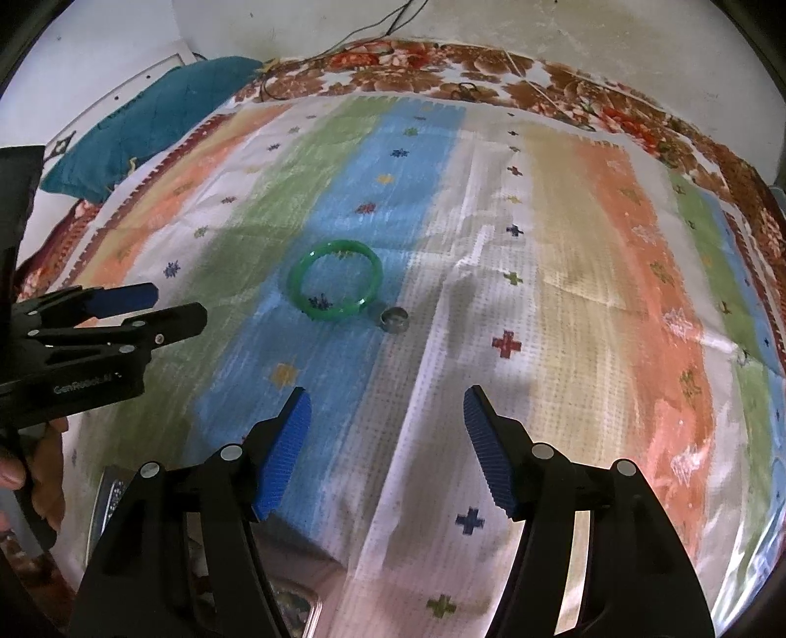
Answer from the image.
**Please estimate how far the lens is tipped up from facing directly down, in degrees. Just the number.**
31

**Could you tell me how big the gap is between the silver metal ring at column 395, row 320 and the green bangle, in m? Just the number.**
0.013

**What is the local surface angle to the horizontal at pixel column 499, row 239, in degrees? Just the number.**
0

